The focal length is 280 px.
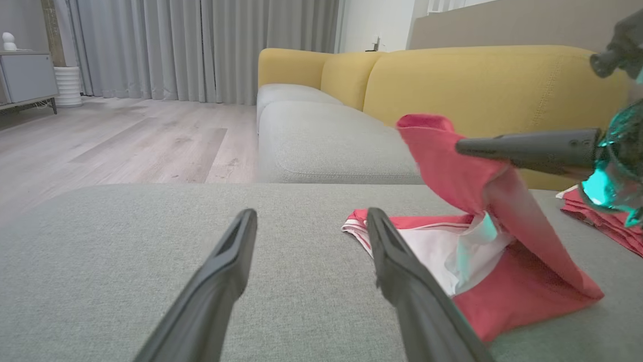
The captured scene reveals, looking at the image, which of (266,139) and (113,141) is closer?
(266,139)

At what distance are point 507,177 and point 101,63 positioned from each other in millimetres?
4167

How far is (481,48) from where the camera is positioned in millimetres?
912

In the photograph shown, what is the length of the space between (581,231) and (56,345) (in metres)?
0.61

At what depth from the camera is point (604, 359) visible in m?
0.21

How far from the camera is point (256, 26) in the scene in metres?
3.33

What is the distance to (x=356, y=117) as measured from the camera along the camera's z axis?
121.8 centimetres

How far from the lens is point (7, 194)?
3.287 feet

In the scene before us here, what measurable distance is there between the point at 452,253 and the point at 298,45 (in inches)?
145.69

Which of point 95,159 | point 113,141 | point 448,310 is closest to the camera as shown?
point 448,310

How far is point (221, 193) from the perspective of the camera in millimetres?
406

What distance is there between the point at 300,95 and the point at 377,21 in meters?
1.03

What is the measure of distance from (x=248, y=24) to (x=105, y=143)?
2353 mm

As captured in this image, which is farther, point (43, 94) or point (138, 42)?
point (138, 42)

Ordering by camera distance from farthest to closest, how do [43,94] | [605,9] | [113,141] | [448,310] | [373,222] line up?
[43,94] → [113,141] → [605,9] → [373,222] → [448,310]

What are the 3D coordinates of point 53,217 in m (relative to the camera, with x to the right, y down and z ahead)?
(-0.331, 0.044, 0.314)

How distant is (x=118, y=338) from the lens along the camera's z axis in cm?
17.9

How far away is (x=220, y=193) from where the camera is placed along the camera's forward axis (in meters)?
0.41

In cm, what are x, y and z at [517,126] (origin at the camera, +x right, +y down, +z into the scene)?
(48.6, -13.5, 69.4)

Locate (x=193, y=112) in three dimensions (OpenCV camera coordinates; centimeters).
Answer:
(-132.2, -71.0, 282.0)

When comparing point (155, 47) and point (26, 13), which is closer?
point (26, 13)

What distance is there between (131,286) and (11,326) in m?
0.08

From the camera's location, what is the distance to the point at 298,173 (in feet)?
2.09
